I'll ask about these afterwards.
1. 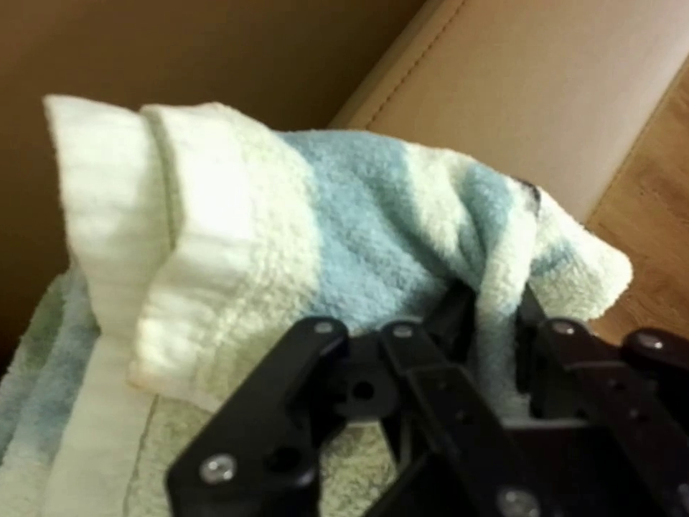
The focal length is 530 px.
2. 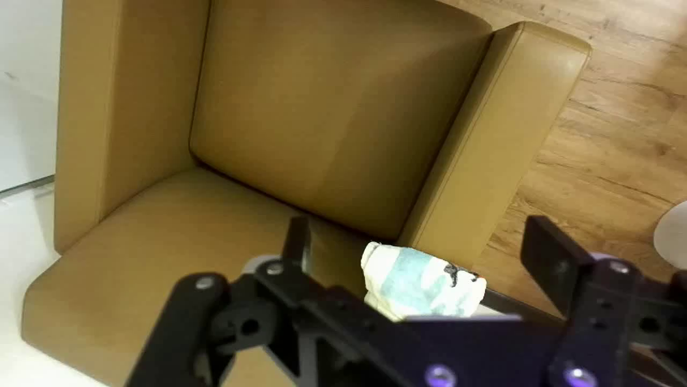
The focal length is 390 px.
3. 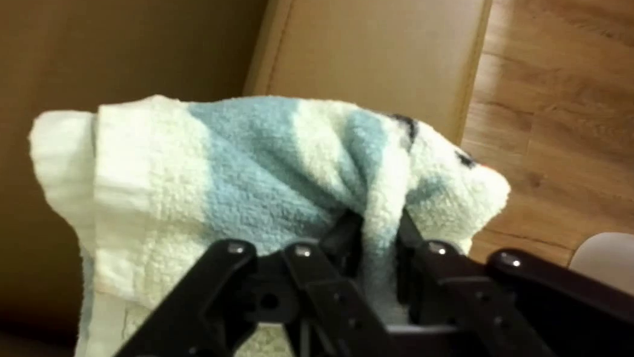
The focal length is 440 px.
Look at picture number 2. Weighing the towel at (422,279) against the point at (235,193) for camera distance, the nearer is the towel at (422,279).
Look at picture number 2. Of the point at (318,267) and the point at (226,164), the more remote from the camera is the point at (226,164).
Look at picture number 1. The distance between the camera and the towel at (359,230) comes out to 147 millimetres.
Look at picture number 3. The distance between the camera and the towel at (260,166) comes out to 150 millimetres.
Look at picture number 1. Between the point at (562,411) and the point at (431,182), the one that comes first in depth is the point at (562,411).
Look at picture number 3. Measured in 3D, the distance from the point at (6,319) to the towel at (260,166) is 399 millimetres.
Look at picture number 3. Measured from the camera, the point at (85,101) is 385 millimetres away.
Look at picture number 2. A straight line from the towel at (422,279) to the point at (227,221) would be 443 millimetres long.
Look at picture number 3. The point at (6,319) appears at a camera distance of 403 millimetres.
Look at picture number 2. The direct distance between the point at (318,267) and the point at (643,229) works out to 1040 millimetres.
